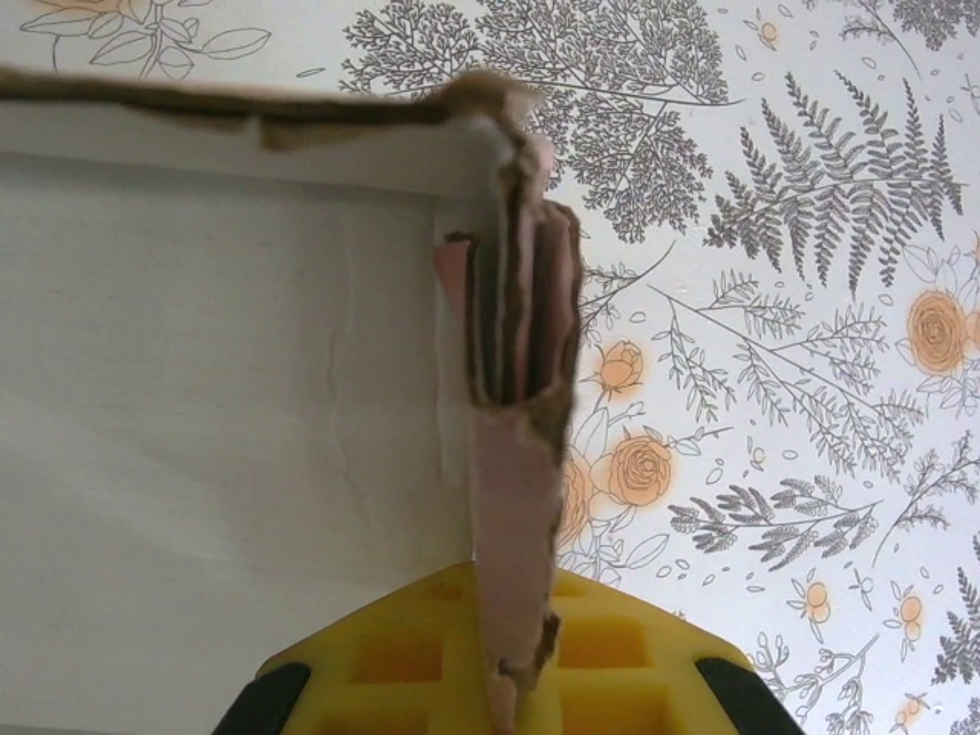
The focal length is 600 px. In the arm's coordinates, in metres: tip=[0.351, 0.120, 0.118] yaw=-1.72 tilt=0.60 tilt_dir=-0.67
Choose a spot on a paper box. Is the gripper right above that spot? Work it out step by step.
Paper box: at (233, 394)
Going straight down, the gripper lands at: (427, 532)
Error right in the image ~ -0.043 m
Error up in the image ~ 0.033 m
Image right, in the arm's axes = (cos(yaw), sin(yaw)) = (cos(-1.72), sin(-1.72)) = (-0.149, -0.989)
Image up, in the arm's axes = (-sin(yaw), cos(yaw)) = (0.989, -0.149)
Move = error right * image right + error up * image up = -0.043 * (-0.149, -0.989) + 0.033 * (0.989, -0.149) = (0.039, 0.038) m
Target = tip + move = (0.351, 0.120) + (0.039, 0.038) = (0.390, 0.158) m
Length of the move = sqrt(0.039**2 + 0.038**2) = 0.054 m
Lined up (within 0.02 m)? 0.054 >= 0.02, so no
